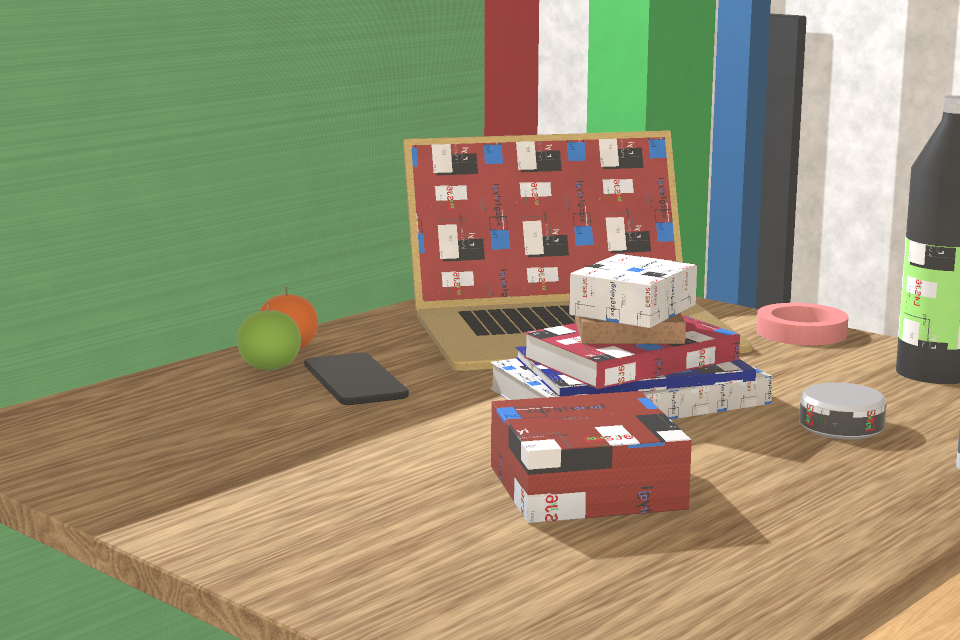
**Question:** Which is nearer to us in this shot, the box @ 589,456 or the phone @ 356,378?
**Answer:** the box

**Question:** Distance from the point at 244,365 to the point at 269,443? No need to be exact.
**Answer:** 1 foot

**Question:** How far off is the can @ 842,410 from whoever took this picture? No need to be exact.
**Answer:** 5 feet

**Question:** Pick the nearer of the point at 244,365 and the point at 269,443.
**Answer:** the point at 269,443

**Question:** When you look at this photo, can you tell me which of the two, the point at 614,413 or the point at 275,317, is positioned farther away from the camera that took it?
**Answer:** the point at 275,317

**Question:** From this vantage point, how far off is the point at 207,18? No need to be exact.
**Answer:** 6 feet

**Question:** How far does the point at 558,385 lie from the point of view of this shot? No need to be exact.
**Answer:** 5 feet

